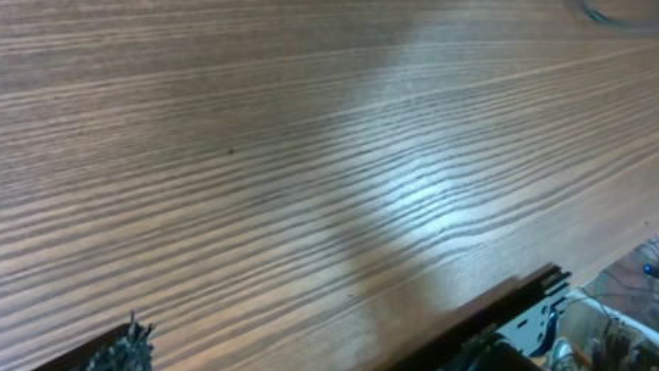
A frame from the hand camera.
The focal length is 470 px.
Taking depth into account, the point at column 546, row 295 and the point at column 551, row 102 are 20cm apart.
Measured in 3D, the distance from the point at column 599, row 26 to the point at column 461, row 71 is 17cm.
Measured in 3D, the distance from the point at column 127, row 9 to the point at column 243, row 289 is 16cm.
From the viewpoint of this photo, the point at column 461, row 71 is 32cm away.
